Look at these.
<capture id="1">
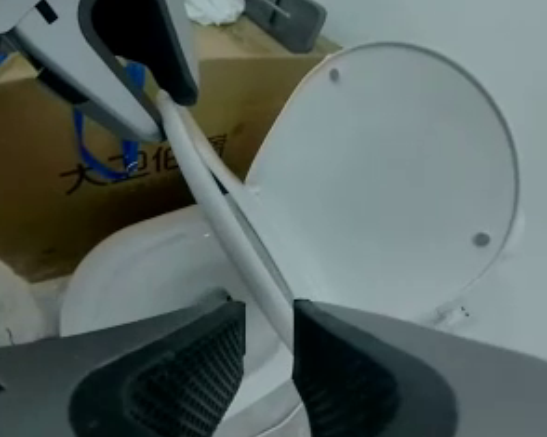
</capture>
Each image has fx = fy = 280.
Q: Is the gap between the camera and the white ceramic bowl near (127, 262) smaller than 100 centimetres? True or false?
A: true
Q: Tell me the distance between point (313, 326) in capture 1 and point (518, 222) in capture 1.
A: 28.7 centimetres
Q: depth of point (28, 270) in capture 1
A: 62.2 centimetres
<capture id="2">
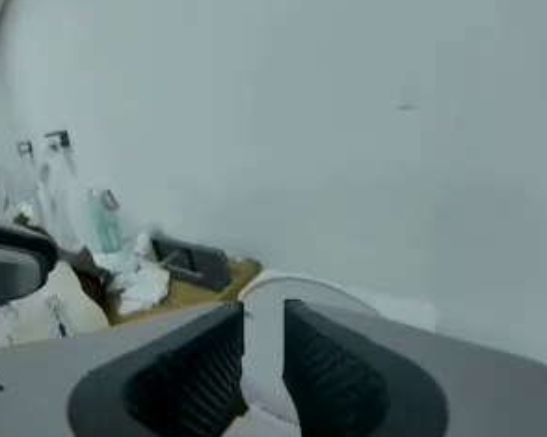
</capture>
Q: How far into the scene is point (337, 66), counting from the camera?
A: 49.8 centimetres
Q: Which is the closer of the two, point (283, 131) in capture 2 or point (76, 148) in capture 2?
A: point (283, 131) in capture 2
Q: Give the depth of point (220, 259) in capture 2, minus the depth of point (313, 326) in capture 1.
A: 63.7 centimetres
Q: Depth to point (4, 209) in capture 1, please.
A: 41.2 centimetres
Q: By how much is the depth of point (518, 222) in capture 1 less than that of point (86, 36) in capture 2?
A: 69.5 centimetres
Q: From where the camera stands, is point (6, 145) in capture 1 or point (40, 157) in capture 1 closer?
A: point (6, 145) in capture 1
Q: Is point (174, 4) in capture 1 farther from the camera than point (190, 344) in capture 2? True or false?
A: true
